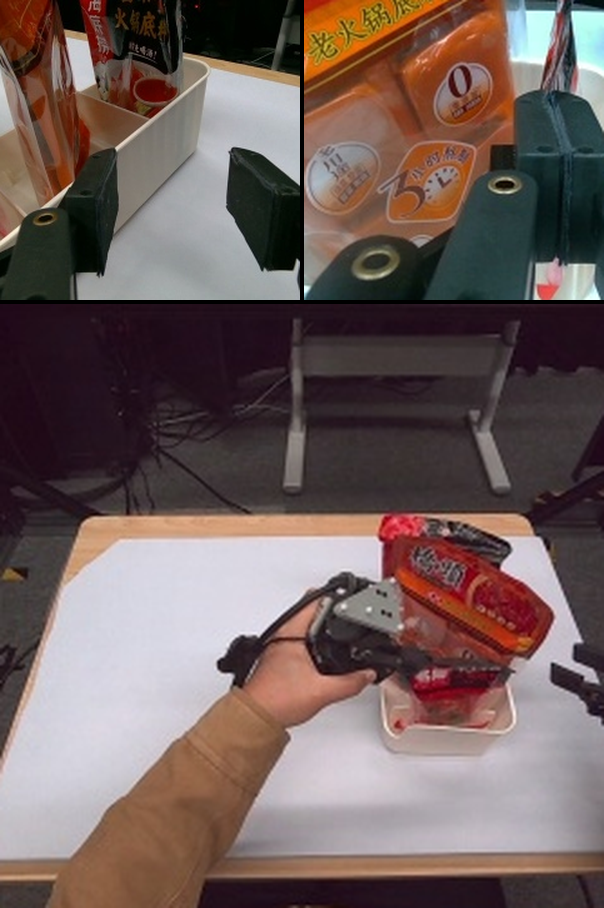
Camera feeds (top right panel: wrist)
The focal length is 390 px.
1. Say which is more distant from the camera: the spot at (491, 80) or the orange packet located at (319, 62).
spot at (491, 80)
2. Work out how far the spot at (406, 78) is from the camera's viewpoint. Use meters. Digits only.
0.178
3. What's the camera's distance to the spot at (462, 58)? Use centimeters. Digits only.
18.7
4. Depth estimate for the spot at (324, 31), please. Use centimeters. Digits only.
15.4
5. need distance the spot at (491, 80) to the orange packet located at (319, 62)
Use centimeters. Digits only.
8.5
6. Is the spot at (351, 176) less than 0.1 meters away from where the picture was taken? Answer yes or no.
no
